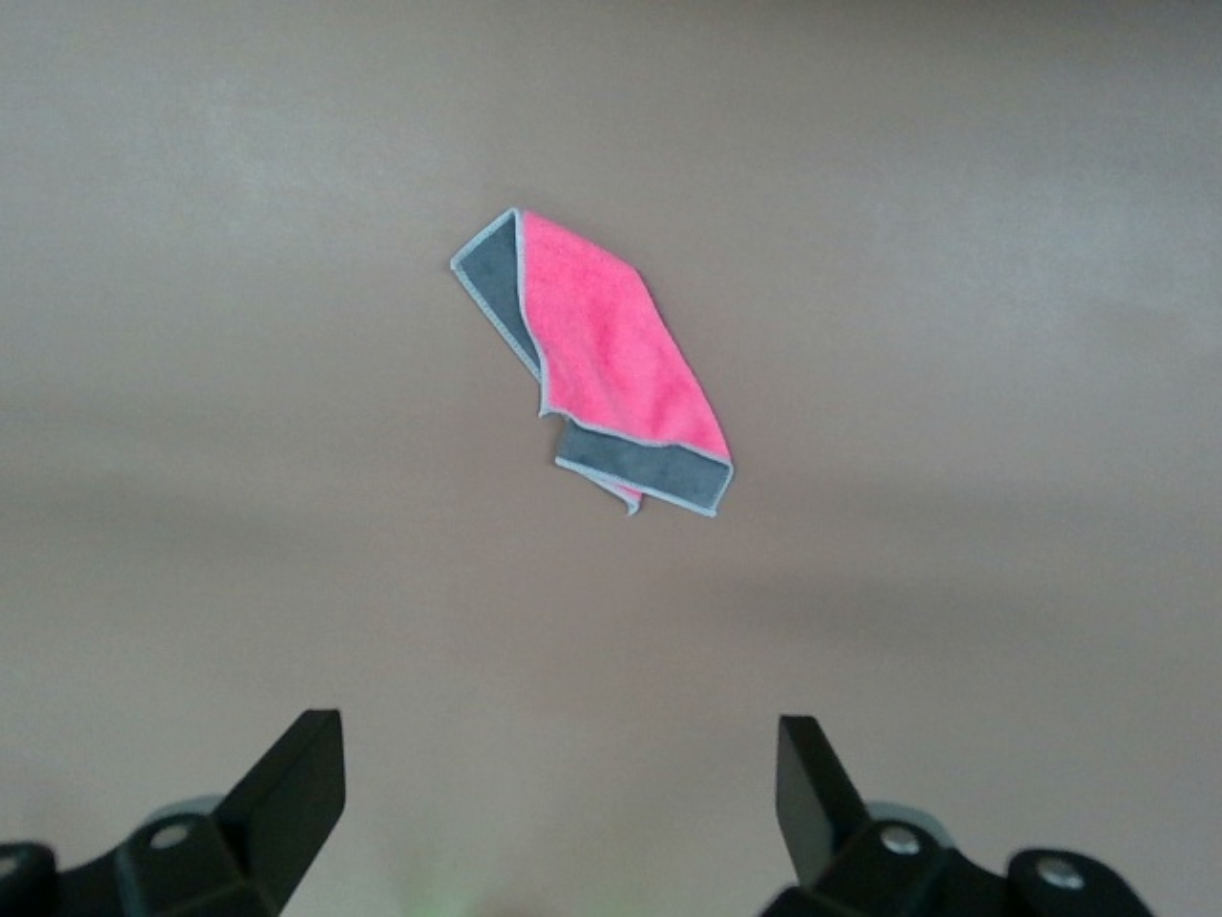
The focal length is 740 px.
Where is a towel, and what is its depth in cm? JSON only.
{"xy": [575, 310], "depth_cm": 55.7}
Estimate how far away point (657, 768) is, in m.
0.650
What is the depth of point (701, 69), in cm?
52.4
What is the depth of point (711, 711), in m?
0.637
